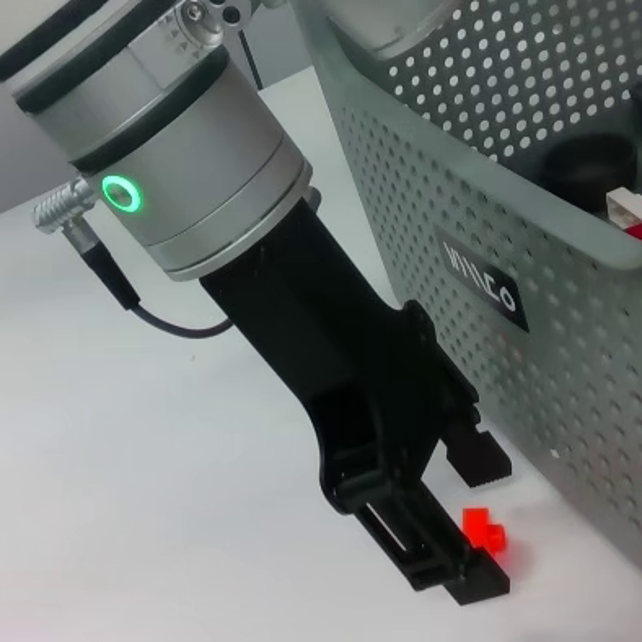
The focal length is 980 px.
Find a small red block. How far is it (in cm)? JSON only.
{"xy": [484, 530], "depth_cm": 36.4}
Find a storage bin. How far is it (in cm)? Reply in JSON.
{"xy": [589, 351], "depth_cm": 28.4}
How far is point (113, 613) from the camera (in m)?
0.409
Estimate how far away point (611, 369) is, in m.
0.278
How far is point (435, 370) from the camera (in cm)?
33.0
